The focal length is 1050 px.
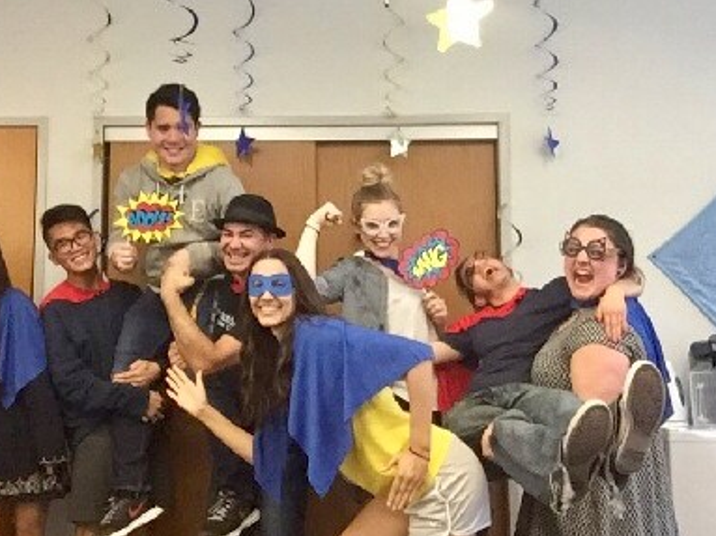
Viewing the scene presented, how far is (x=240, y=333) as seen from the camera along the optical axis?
3061 mm

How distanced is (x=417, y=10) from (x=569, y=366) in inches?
77.1

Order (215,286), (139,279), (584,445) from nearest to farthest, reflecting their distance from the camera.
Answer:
1. (584,445)
2. (215,286)
3. (139,279)

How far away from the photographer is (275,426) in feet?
9.34

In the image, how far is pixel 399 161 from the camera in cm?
425

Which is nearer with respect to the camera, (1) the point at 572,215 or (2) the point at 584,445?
(2) the point at 584,445

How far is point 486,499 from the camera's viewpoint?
2.74 meters

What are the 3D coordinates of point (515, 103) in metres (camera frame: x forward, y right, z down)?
(4.25, 0.63, -0.67)

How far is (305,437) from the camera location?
2.63 m

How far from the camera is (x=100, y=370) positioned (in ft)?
11.6

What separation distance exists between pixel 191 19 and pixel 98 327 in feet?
4.66

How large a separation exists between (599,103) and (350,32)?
1.05m

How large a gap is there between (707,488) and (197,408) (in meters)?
1.80

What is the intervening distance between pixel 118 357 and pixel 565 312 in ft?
4.80

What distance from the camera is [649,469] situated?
2.86 meters

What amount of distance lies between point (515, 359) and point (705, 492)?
0.99m

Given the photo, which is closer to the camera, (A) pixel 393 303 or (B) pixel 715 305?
(A) pixel 393 303

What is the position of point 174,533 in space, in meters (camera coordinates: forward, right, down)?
(4.07, -0.71, 1.02)

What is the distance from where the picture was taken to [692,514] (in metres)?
3.57

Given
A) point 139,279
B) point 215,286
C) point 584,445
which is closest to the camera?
point 584,445

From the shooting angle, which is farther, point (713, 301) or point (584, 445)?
point (713, 301)

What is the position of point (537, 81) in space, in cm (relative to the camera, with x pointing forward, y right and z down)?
(426, 73, -76)

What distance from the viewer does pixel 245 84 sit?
4219 mm
